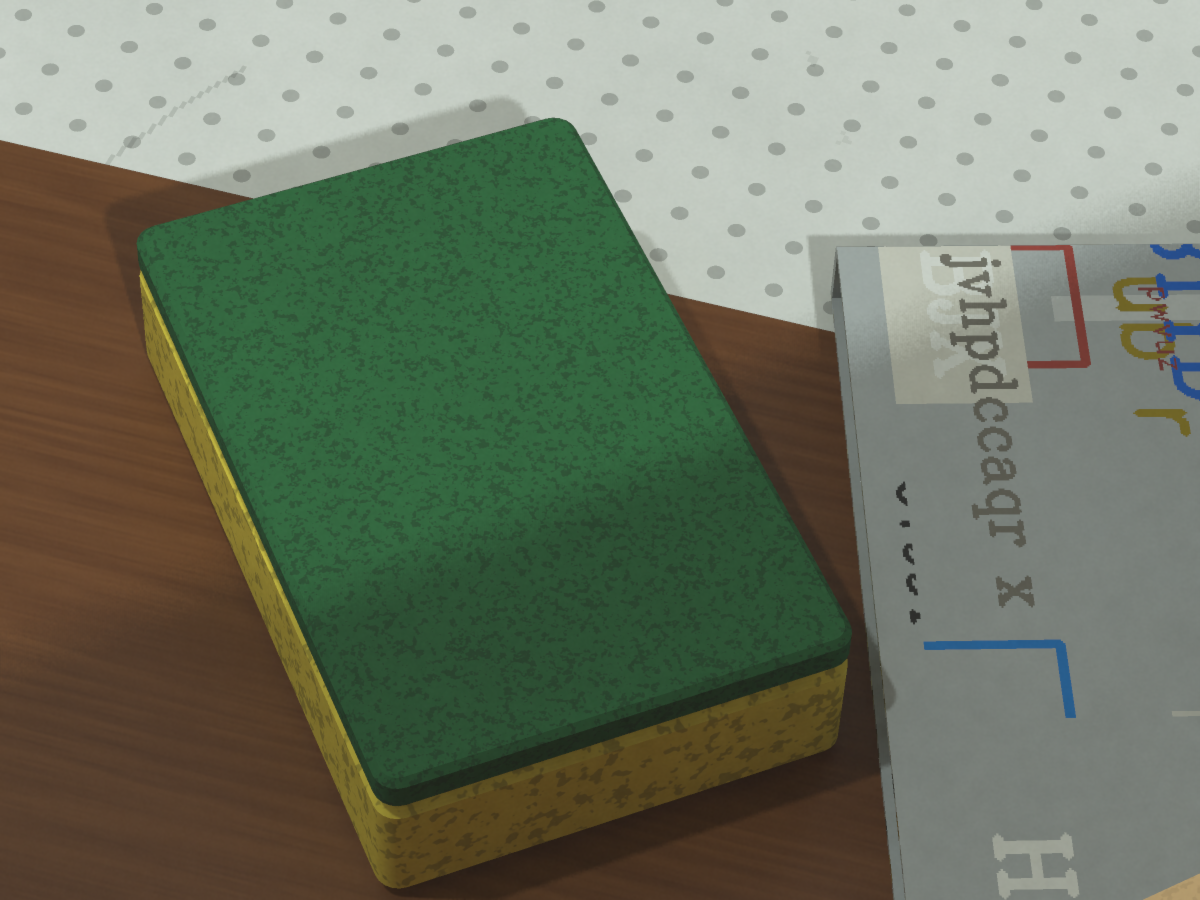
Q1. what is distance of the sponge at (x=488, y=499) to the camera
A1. around 52.0 cm

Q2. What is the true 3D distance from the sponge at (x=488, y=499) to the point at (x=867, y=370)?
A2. around 6.8 cm

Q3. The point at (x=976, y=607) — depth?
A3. around 53.0 cm

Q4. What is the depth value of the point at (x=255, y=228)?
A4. around 55.0 cm

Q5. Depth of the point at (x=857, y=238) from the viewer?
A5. around 58.9 cm

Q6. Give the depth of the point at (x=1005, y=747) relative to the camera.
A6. around 51.5 cm

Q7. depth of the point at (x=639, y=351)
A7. around 53.7 cm

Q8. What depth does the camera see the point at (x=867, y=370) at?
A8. around 55.7 cm

